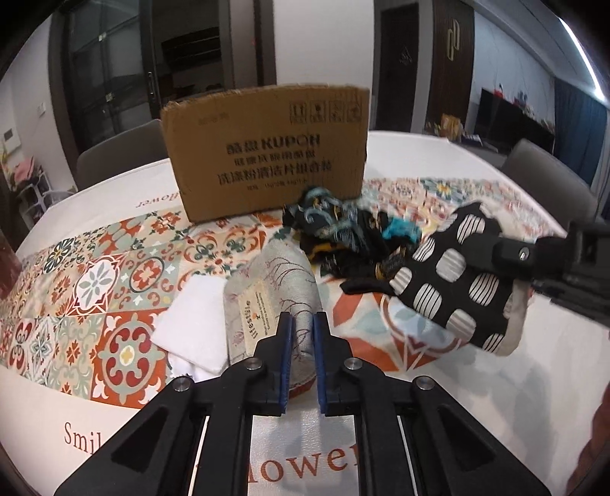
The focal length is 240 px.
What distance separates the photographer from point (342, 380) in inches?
2.84

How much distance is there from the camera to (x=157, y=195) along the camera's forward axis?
362 millimetres

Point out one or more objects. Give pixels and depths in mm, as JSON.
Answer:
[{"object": "white cloth", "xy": [195, 324], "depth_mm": 178}, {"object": "cardboard box", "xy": [267, 153], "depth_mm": 238}, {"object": "grey pouch", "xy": [275, 301], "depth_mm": 138}]

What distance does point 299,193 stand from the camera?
0.285 meters

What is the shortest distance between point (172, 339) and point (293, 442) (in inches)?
4.99

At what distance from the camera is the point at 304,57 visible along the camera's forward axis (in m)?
0.968

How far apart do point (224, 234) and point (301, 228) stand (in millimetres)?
102

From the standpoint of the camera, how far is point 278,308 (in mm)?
134

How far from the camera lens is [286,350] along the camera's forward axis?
89 millimetres

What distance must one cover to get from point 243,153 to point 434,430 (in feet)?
0.880

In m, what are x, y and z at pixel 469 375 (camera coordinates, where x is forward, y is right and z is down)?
(0.140, 0.138, 0.096)

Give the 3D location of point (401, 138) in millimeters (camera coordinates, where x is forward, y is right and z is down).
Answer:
(571, 287, -351)

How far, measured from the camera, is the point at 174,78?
90.09 inches

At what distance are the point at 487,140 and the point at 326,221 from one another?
3.368m

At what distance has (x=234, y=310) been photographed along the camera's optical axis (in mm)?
163

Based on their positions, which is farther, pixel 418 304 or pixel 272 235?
pixel 272 235

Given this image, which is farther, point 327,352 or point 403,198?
point 403,198
